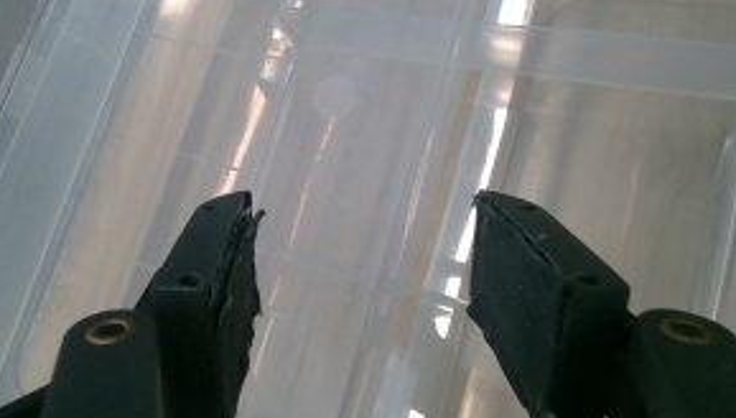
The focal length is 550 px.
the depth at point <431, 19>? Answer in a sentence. Point <431, 19> lies at roughly 0.344 m from the camera.
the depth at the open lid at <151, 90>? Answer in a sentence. The open lid at <151, 90> lies at roughly 0.385 m from the camera.
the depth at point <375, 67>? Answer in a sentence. Point <375, 67> lies at roughly 0.345 m from the camera.
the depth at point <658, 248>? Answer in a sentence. Point <658, 248> lies at roughly 0.282 m from the camera.
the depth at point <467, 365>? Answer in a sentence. Point <467, 365> lies at roughly 0.289 m from the camera.
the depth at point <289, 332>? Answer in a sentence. Point <289, 332> lies at roughly 0.315 m from the camera.
